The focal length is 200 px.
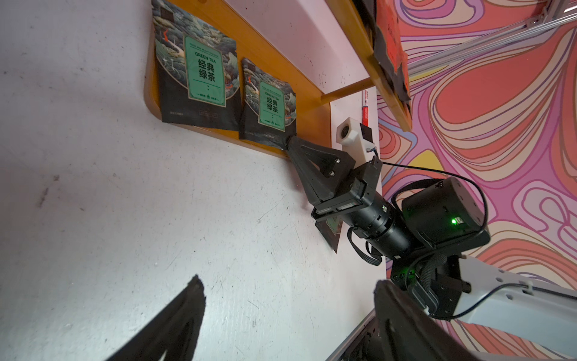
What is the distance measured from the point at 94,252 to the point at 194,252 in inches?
2.53

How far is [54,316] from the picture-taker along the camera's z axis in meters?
0.111

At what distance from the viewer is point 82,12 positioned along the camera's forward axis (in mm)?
130

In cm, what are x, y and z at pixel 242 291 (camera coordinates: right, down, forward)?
(-4.9, 10.9, 20.6)

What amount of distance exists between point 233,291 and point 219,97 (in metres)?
0.176

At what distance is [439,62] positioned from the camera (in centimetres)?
69.1

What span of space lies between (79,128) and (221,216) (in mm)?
115

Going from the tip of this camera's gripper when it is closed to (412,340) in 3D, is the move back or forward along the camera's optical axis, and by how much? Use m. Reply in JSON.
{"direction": "back", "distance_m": 0.027}

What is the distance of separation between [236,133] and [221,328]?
0.175 meters

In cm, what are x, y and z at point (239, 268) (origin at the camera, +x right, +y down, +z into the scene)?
(-5.1, 8.8, 20.8)

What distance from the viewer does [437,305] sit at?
0.790 ft

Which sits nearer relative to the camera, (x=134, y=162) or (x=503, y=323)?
(x=134, y=162)

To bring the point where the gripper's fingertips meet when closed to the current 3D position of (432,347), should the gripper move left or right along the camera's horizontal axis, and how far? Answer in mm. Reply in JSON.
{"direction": "right", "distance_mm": 42}

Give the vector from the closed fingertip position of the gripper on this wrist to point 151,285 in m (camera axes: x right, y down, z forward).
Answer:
(-0.101, 0.023, 0.051)

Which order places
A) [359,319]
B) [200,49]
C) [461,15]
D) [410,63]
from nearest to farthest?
[200,49]
[359,319]
[461,15]
[410,63]

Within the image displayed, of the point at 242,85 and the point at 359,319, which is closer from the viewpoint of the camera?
the point at 242,85

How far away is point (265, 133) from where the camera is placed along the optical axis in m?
0.230

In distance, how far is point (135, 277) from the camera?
14.0 centimetres

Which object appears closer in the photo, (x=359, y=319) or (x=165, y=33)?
(x=165, y=33)

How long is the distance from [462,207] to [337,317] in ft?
0.902

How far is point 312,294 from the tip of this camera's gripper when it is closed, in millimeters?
243

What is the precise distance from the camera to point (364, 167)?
0.230 metres

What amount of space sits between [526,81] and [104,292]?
94.7 cm

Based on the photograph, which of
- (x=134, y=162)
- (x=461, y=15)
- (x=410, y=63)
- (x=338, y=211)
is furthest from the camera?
(x=410, y=63)

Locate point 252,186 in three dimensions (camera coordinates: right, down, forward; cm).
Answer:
(-4.2, 1.0, 23.2)

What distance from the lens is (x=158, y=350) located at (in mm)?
63

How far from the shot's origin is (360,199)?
21.2cm
